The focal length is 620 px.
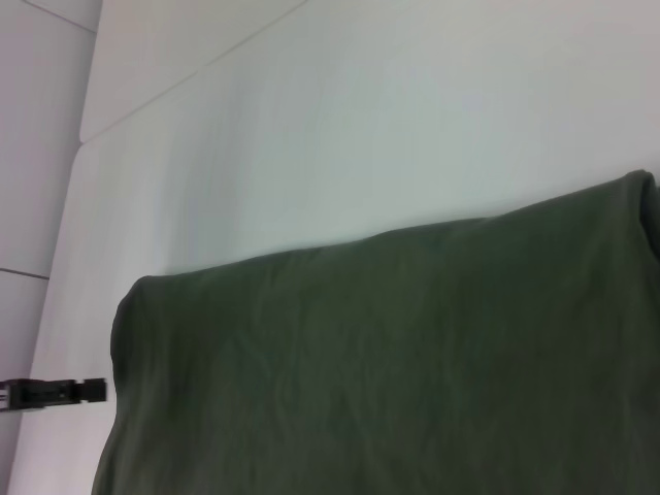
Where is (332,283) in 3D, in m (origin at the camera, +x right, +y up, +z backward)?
(-0.003, -0.023, -0.417)

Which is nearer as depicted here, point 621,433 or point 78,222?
point 621,433

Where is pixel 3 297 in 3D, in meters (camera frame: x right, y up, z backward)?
(-0.470, -0.068, -0.890)

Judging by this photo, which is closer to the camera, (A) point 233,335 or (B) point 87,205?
(A) point 233,335

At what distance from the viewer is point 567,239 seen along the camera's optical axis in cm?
29.5

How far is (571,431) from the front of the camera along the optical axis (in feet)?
0.90

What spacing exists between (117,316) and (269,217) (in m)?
0.22

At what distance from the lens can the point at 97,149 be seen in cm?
87.2

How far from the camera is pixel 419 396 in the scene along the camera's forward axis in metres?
0.34

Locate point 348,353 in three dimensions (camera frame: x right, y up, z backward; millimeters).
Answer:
(7, -65, -391)

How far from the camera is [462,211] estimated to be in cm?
35.5

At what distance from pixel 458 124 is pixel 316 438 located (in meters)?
0.21

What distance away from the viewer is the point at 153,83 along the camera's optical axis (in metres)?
0.77

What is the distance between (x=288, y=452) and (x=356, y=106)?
24.4 cm

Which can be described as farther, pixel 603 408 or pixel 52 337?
pixel 52 337

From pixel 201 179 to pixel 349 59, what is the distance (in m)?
0.21

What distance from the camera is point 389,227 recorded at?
39.5 cm

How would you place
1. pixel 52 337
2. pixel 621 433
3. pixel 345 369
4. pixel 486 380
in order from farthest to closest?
pixel 52 337, pixel 345 369, pixel 486 380, pixel 621 433

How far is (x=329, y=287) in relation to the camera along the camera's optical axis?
0.42m

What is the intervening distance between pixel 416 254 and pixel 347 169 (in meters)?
0.10

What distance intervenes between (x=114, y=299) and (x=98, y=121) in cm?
31.7

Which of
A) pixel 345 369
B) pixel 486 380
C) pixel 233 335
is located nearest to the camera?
pixel 486 380

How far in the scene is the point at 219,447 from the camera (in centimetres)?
47.4
